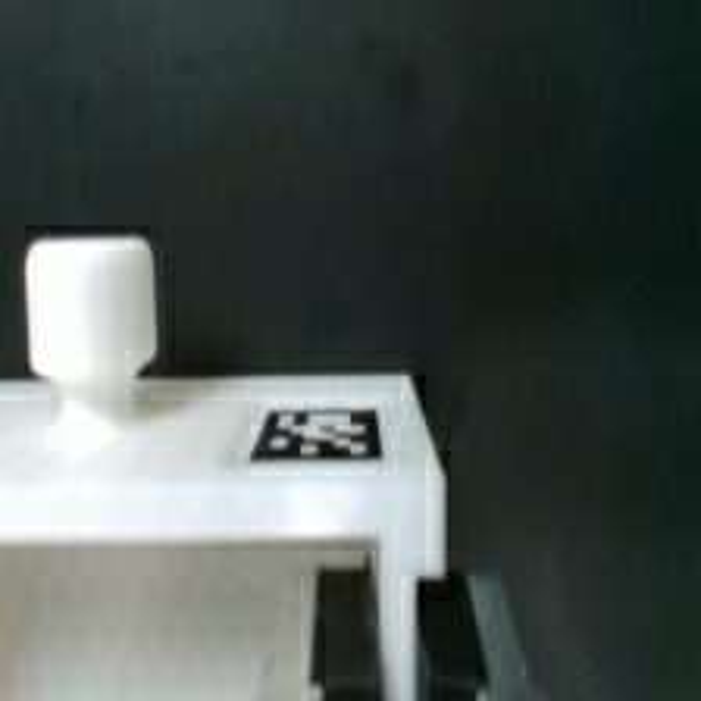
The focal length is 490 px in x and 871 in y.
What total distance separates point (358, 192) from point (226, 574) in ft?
0.166

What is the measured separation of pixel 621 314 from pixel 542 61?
0.034 metres

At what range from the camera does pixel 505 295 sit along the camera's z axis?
10.6cm

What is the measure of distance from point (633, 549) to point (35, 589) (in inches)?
4.88

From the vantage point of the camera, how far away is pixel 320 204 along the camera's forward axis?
0.105 meters

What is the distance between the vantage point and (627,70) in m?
0.100

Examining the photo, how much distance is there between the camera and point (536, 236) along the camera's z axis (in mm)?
104

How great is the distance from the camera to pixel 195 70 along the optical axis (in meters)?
0.103

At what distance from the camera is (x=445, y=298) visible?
0.106 metres

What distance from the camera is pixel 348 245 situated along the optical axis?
0.105 metres

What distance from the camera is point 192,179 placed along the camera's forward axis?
10.5cm

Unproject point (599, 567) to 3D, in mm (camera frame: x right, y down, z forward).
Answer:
(55, 28, 111)

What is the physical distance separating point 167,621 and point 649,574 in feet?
0.338

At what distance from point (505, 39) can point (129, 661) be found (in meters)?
0.101

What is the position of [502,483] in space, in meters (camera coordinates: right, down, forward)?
(0.033, 0.017, 0.110)

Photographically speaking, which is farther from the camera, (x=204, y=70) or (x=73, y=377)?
(x=204, y=70)

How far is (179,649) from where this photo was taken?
0.096 metres

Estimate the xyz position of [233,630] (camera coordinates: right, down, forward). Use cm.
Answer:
(-2.4, 3.1, 9.5)

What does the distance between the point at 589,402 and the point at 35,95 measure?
124 mm

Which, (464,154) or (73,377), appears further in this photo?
(464,154)
